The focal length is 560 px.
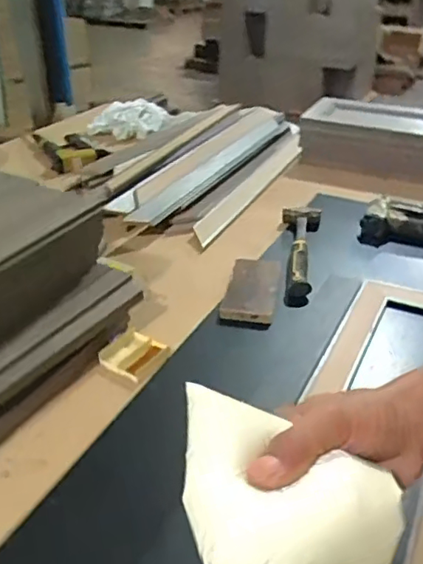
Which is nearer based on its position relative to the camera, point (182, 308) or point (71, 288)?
point (71, 288)

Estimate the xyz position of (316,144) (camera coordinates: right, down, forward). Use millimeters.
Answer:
(245, -322, 1309)

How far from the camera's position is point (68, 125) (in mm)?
1474

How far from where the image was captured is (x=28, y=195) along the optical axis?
2.501ft

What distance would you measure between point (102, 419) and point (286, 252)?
1.470 feet

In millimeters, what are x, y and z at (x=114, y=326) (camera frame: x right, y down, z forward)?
(-128, 59, 736)

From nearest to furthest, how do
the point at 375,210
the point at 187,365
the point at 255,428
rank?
the point at 255,428, the point at 187,365, the point at 375,210

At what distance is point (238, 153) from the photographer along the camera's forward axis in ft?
4.206

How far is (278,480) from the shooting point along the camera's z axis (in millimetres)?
286

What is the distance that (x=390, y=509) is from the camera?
296 mm

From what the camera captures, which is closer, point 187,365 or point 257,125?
point 187,365

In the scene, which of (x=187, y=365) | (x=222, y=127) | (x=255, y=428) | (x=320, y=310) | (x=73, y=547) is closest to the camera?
(x=255, y=428)

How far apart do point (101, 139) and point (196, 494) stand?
4.264ft

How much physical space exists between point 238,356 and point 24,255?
29.0cm

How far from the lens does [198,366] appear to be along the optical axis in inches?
27.97

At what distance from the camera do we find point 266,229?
109.6 centimetres

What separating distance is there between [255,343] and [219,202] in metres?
0.432

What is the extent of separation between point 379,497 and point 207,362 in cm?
43.0

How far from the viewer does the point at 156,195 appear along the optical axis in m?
1.053

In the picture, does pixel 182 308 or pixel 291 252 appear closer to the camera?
pixel 182 308

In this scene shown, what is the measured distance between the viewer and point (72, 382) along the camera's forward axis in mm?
710

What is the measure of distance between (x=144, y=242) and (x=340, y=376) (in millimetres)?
449

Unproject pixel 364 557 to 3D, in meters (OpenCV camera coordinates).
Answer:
(0.077, 0.139, 0.282)
